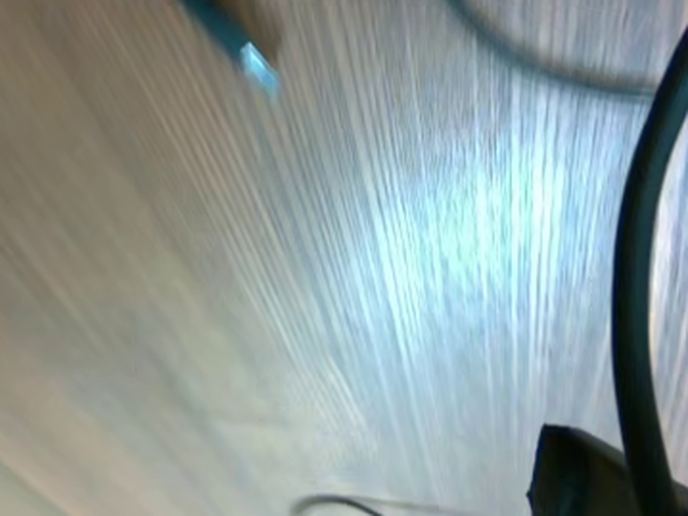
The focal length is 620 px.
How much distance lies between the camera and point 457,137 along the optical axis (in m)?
0.190

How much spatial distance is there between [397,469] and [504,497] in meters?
0.058

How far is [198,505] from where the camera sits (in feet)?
1.596

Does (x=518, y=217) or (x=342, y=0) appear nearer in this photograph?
(x=342, y=0)

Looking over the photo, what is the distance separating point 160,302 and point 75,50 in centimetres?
13.3

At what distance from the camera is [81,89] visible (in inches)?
7.88

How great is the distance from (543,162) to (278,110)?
8.0 centimetres

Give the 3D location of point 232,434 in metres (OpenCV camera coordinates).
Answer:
(-0.068, 0.107, 0.377)

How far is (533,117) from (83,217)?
17.9 cm

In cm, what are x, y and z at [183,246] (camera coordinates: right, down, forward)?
(-6.7, -0.5, 25.3)

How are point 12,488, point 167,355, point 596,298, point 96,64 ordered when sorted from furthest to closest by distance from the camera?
point 12,488 > point 167,355 > point 596,298 > point 96,64

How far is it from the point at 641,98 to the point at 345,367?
0.564ft

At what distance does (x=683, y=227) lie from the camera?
0.659 feet

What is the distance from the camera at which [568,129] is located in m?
0.182

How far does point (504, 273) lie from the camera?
0.752ft

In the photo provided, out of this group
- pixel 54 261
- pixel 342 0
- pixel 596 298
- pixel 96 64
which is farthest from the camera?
pixel 54 261

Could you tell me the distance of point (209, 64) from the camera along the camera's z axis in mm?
185

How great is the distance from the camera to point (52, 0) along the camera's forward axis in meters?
0.176

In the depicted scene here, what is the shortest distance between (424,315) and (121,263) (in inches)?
5.25

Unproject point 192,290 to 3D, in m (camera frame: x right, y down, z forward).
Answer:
(-0.068, 0.015, 0.274)

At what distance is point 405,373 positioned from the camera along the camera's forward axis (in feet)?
0.948

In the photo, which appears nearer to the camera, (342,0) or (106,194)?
(342,0)

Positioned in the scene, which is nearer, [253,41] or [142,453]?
[253,41]
